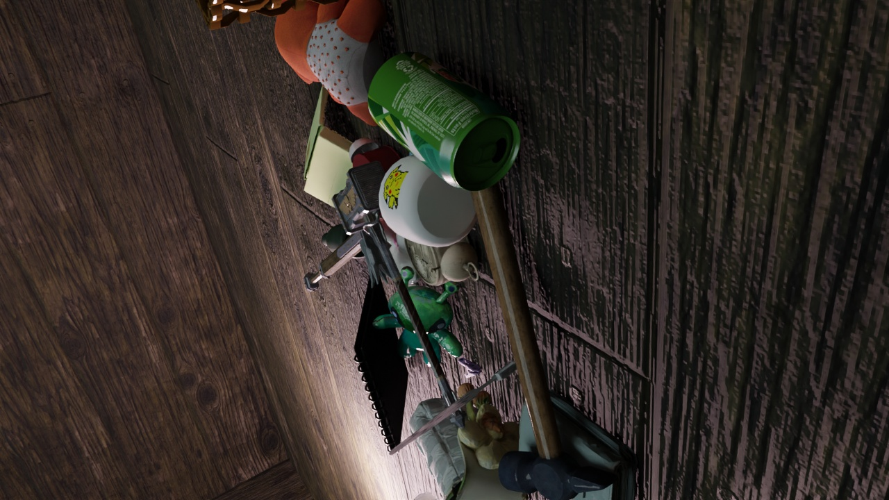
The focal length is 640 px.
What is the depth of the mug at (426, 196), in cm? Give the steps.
Opposite edges: (382, 180), (467, 234)
Physical span across the line of sight ~ 10.5 cm
Span in the image = sqrt((467 - 382)**2 + (234 - 180)**2) = 101 px
Distance = focal length * physical span / span in the image = 640 * 10.5 / 101 = 66.5 cm
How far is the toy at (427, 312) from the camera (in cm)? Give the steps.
Opposite edges: (407, 267), (407, 356)
Physical span across the line of sight ~ 12.1 cm
Span in the image = 356 - 267 = 89 px
Distance = focal length * physical span / span in the image = 640 * 12.1 / 89 = 87.0 cm
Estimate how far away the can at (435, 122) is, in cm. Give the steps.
Opposite edges: (380, 66), (508, 172)
Physical span across the line of sight ~ 15.4 cm
Span in the image = sqrt((508 - 380)**2 + (172 - 66)**2) = 166 px
Distance = focal length * physical span / span in the image = 640 * 15.4 / 166 = 59.4 cm
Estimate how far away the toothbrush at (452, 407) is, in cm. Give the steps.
Opposite edges: (389, 454), (515, 364)
Physical span across the line of sight ~ 16.9 cm
Span in the image = sqrt((515 - 389)**2 + (454 - 364)**2) = 155 px
Distance = focal length * physical span / span in the image = 640 * 16.9 / 155 = 69.8 cm
